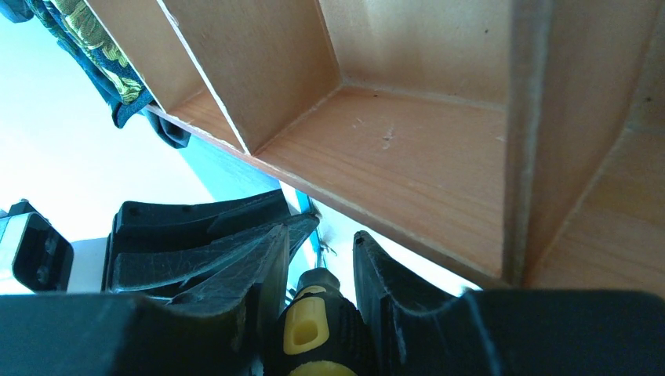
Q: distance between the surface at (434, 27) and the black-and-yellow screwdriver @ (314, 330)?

82 millimetres

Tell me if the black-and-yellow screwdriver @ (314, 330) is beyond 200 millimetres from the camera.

no

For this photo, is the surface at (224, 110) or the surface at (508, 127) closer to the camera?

the surface at (508, 127)

